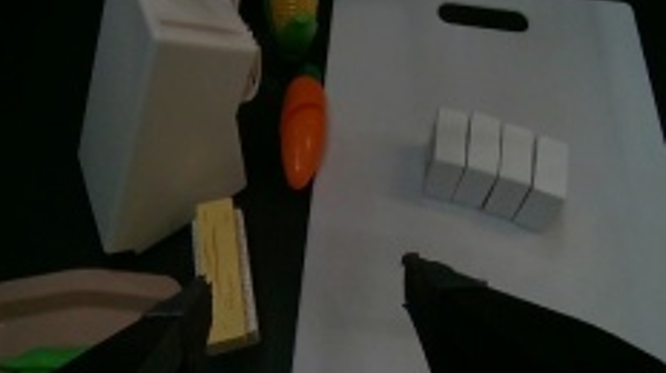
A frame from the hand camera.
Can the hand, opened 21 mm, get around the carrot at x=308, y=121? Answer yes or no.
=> no
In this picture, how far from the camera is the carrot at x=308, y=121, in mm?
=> 327 mm.
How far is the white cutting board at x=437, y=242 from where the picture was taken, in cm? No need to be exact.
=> Its depth is about 32 cm.
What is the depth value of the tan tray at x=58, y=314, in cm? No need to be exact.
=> About 30 cm.
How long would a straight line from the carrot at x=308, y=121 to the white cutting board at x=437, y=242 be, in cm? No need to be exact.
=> It's about 11 cm.
